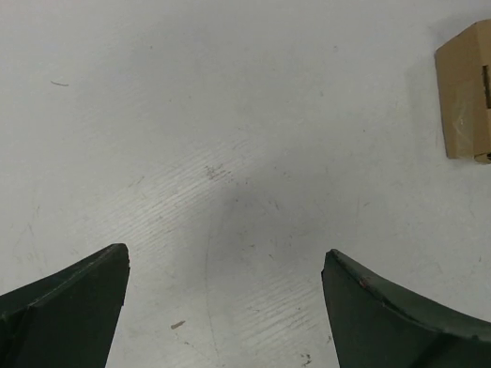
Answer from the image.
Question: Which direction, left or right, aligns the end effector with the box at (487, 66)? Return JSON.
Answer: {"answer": "right"}

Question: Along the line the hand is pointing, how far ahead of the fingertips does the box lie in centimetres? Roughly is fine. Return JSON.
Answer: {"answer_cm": 15}

